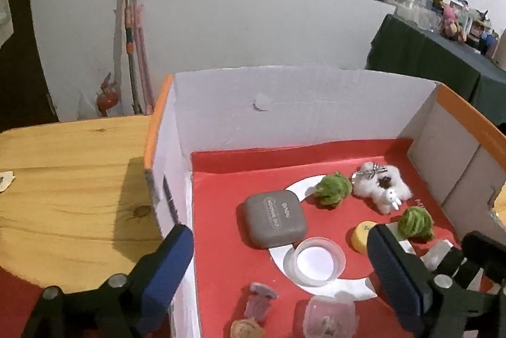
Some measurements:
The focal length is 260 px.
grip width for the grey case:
2 inches
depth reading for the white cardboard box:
9 inches
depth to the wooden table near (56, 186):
9 inches
